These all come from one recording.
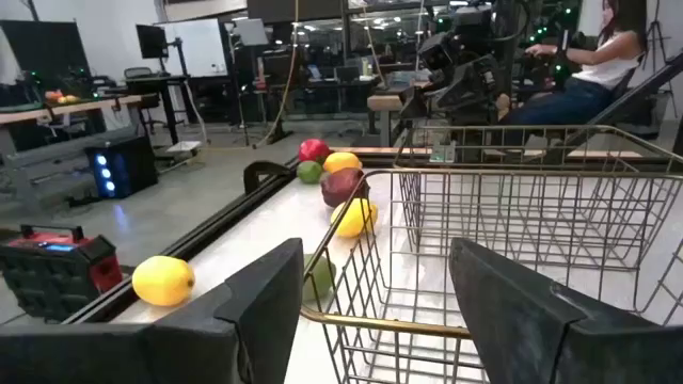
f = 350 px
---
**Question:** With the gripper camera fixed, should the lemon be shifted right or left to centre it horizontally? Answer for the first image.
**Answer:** right

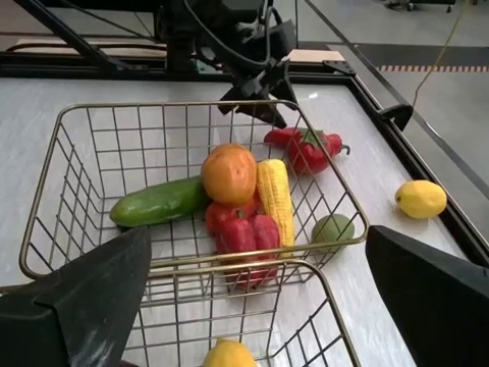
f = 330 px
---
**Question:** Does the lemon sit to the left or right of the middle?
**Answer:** right

